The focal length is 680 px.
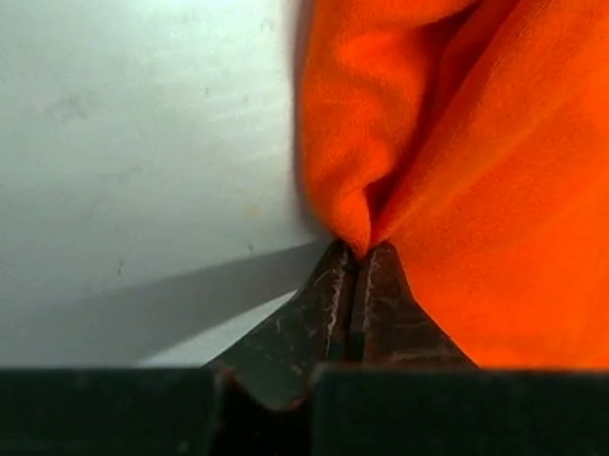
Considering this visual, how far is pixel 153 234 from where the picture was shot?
0.392 feet

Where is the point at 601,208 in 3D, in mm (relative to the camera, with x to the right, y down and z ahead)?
(78, -5, 169)

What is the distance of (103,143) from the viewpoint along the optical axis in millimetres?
104

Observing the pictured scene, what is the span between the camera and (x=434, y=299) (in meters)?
0.157

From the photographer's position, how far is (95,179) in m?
0.107

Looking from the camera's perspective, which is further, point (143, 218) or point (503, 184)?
point (503, 184)

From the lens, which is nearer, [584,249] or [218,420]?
[218,420]

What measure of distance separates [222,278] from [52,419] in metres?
0.100

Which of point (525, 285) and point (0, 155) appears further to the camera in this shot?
point (525, 285)

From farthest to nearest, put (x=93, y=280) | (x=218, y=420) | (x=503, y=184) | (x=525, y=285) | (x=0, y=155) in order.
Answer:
(x=525, y=285)
(x=503, y=184)
(x=93, y=280)
(x=0, y=155)
(x=218, y=420)

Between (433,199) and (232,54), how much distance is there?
0.051 metres

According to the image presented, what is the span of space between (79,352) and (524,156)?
94mm

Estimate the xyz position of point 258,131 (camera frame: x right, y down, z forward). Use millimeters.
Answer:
(-8, -17, 117)

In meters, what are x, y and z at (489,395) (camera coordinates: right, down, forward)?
(0.009, 0.008, 0.033)

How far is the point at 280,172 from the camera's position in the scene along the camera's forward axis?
12.6 centimetres

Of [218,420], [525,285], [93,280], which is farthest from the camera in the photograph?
[525,285]

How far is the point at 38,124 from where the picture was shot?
0.097m

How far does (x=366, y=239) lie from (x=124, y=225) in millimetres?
46

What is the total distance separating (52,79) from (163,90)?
0.016 metres

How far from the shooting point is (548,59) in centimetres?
11.3

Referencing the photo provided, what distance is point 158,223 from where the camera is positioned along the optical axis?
0.119 metres

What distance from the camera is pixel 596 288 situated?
0.651ft

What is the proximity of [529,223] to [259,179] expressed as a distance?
0.216 feet
